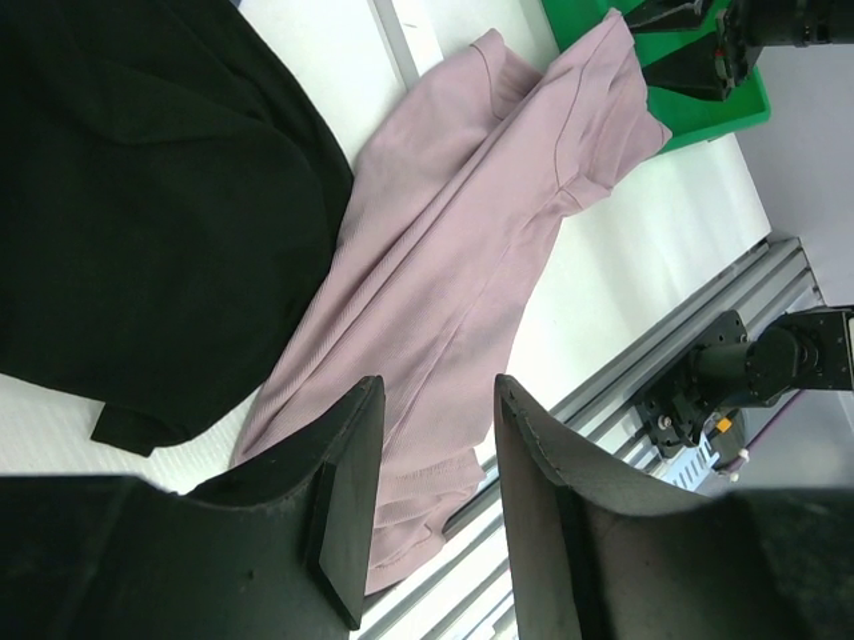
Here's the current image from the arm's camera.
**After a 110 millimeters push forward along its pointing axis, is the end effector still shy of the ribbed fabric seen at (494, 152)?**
yes

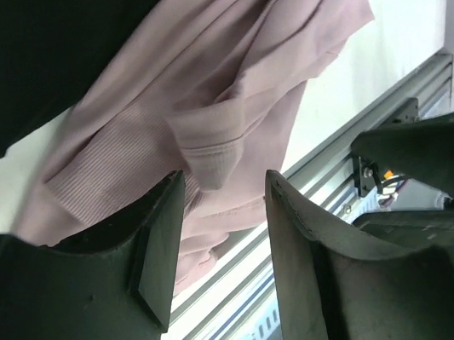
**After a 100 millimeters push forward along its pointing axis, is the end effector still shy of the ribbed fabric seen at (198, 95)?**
no

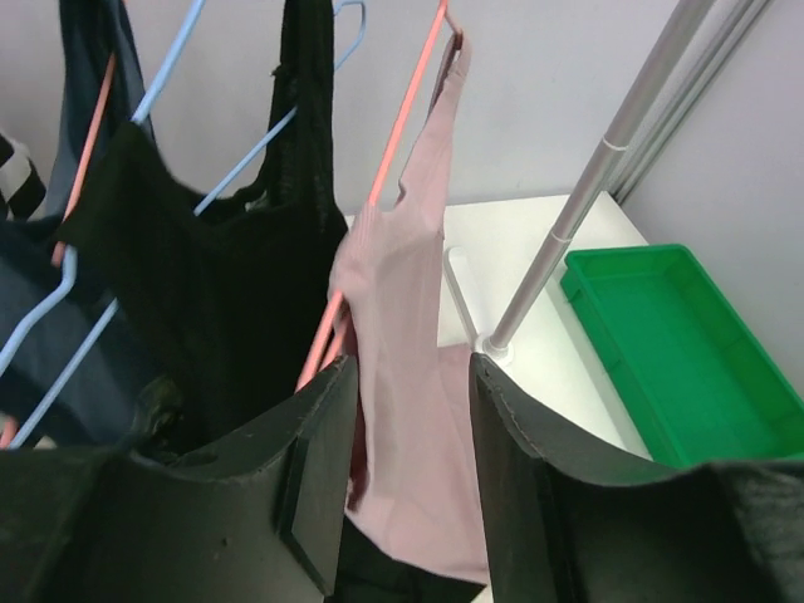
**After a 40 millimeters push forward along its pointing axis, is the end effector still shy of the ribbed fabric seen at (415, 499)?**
yes

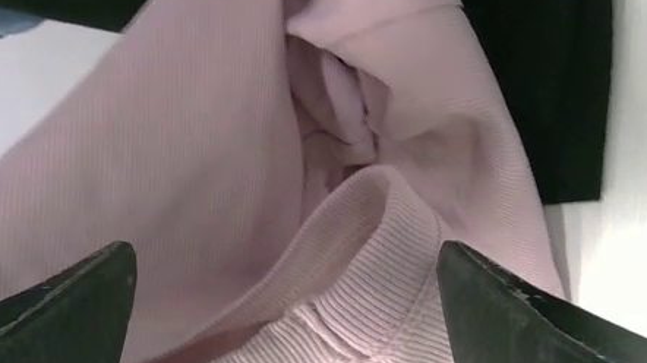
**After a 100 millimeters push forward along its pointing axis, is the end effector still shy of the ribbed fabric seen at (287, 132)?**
no

